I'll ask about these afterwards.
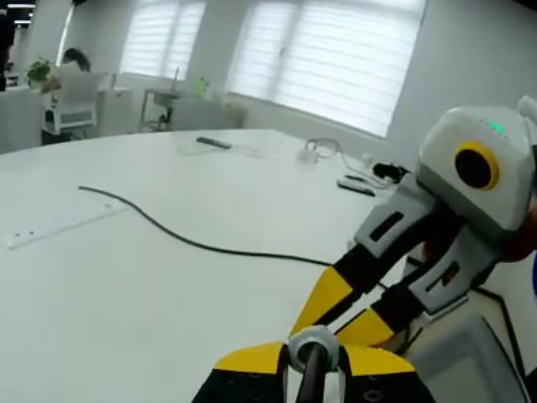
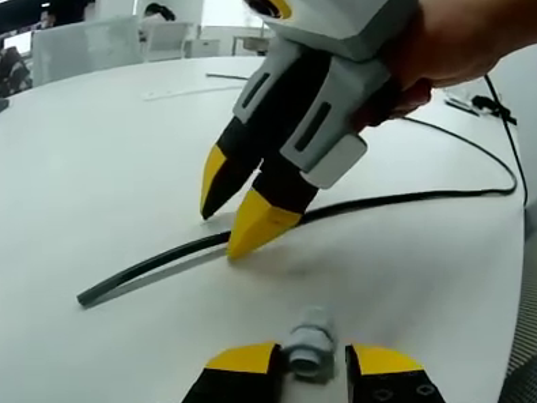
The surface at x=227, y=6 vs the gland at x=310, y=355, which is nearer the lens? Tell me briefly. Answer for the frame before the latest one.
The gland at x=310, y=355 is nearer the lens.
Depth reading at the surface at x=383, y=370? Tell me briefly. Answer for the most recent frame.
0.08 m, roughly.
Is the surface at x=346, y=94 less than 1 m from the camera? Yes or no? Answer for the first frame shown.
No
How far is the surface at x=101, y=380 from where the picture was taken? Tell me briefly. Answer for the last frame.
Somewhere near 0.10 m.
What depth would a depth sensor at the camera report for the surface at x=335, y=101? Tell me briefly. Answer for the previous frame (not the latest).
Close to 2.46 m.
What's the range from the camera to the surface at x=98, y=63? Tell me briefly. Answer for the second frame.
Somewhere near 0.89 m.
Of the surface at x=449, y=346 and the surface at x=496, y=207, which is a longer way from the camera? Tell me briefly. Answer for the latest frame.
The surface at x=496, y=207, it's more distant.
